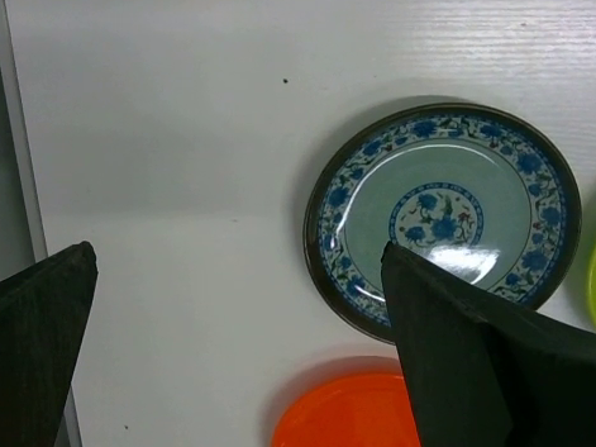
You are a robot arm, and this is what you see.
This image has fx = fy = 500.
### Should someone behind the camera, looking the same way, grab the patterned plate at 458,181 with their right or left hand if they want to reach across their body?
A. left
B. right
A. left

### After flipping this image so top swaps with bottom, is the patterned plate at 458,181 on the right or left?
A. left
B. right
B. right

